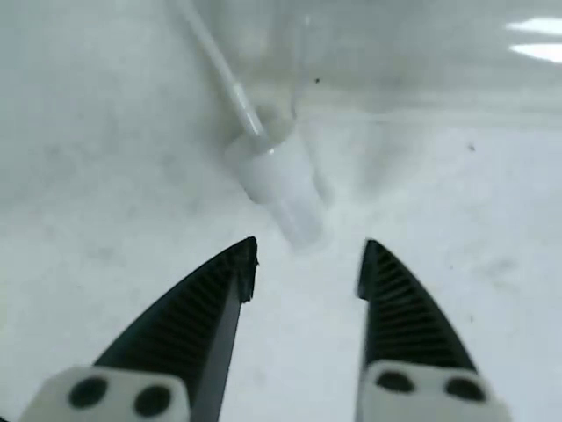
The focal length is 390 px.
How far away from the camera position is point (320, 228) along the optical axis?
0.157m

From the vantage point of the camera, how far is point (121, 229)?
0.160m

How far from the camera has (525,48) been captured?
130mm

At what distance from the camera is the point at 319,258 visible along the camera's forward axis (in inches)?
6.44

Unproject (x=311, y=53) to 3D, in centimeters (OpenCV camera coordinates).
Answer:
(0.7, -5.2, 13.1)

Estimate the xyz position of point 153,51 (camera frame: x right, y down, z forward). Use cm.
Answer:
(-4.5, -5.3, 13.2)

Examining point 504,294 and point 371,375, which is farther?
point 504,294

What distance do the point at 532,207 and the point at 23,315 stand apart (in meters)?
0.221

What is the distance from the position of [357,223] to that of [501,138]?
0.059 m

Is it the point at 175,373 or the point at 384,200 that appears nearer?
the point at 175,373

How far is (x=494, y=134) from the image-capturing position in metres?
0.141

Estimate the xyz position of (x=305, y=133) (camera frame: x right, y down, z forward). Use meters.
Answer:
(0.006, -0.028, 0.142)

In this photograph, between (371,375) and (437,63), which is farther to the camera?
(437,63)

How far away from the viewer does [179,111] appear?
14.0cm

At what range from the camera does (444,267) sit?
16.6 cm

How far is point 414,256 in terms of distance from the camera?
16.4 centimetres

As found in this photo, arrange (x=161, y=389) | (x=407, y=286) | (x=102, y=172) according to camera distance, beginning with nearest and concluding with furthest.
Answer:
(x=161, y=389) → (x=407, y=286) → (x=102, y=172)

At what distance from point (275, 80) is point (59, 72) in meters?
0.072

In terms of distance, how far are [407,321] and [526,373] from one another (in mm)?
139

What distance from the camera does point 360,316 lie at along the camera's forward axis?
0.586 ft

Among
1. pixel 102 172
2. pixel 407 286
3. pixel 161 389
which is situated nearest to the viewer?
pixel 161 389

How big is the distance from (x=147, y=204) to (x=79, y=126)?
36 millimetres

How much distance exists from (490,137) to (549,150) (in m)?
0.022
